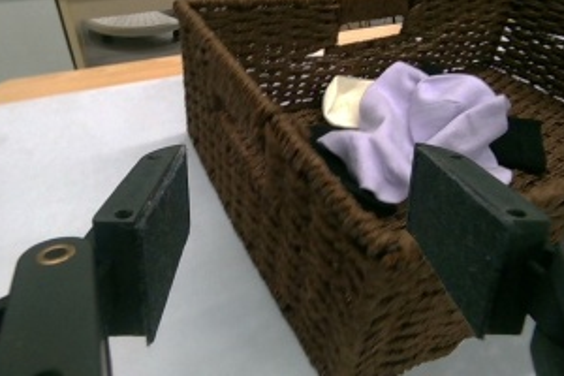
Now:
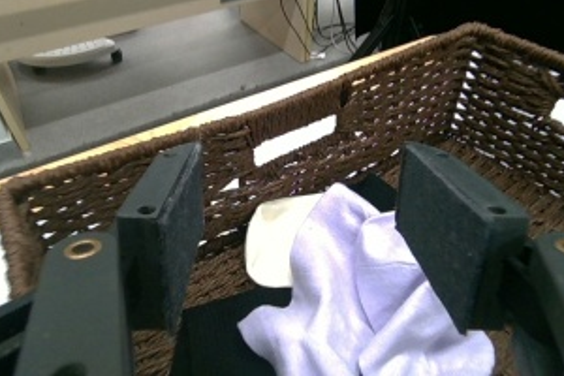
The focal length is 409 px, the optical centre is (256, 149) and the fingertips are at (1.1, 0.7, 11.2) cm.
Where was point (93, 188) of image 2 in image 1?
[229, 21]
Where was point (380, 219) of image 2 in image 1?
[431, 80]
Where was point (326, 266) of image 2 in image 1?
[387, 111]
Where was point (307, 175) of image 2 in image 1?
[374, 63]
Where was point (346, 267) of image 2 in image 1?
[402, 116]
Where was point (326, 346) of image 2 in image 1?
[387, 140]
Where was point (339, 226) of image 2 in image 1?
[399, 88]
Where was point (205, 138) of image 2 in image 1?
[308, 4]
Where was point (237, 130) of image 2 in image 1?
[332, 4]
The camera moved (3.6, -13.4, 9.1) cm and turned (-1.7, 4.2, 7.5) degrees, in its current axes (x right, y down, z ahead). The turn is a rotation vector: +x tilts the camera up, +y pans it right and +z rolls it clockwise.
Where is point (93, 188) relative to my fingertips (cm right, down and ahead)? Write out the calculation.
Same point in image 1: (229, 21)
Lens distortion: small
Without the rotation = (229, 21) rotated by (1.7, -4.2, -7.5) degrees = (181, 13)
Parallax in y = 13 - 188 = -175 px
Pixels from centre = 13 - 149 = -136 px
Depth = (focal length * move down - pixels from centre * move ahead) / parallax = (409 * (-13.4) - (-136) * 9.1) / (-175) = (-5480.6 - (-1237.6)) / (-175) = -4243 / (-175) = 24.2 cm
Right of the camera = (x - centre x) * depth / focal length = (93 - 256) * 24.2 / 409 = -9.6 cm
Down from the camera = (y - centre y) * depth / focal length = (188 - 149) * 24.2 / 409 = 2.3 cm
Offset = (right, down, depth) - fingertips = (-9.6, 2.3, 24.2) - (1.1, 0.7, 11.2) = (-10.7, 1.6, 13.0) cm
Between the fingers? no
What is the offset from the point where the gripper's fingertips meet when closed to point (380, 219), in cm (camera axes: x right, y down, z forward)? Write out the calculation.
Same point in image 1: (431, 80)
Lens distortion: small
Without the rotation = (431, 80) rotated by (1.7, -4.2, -7.5) degrees = (387, 50)
Parallax in y = 50 - 219 = -169 px
Pixels from centre = 50 - 149 = -99 px
Depth = (focal length * move down - pixels from centre * move ahead) / parallax = (409 * (-13.4) - (-99) * 9.1) / (-169) = (-5480.6 - (-900.9)) / (-169) = -4579.7 / (-169) = 27.1 cm
Right of the camera = (x - centre x) * depth / focal length = (380 - 256) * 27.1 / 409 = 8.2 cm
Down from the camera = (y - centre y) * depth / focal length = (219 - 149) * 27.1 / 409 = 4.6 cm
Offset = (right, down, depth) - fingertips = (8.2, 4.6, 27.1) - (1.1, 0.7, 11.2) = (7.1, 3.9, 15.9) cm
Between the fingers? no
